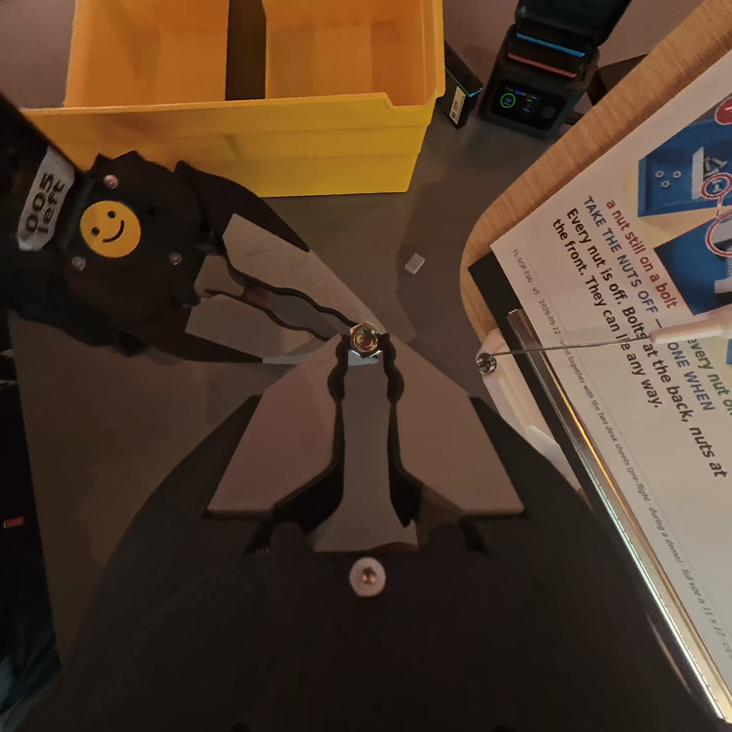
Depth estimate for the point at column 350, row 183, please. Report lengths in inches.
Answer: 10.7 inches
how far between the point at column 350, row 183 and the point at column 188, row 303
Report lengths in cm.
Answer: 18.7 centimetres
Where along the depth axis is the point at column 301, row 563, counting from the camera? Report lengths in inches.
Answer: 2.0 inches
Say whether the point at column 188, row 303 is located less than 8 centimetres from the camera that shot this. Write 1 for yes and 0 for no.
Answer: 0
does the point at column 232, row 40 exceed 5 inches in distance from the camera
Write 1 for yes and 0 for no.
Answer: 1
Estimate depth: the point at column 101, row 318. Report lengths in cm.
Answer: 24.4 centimetres
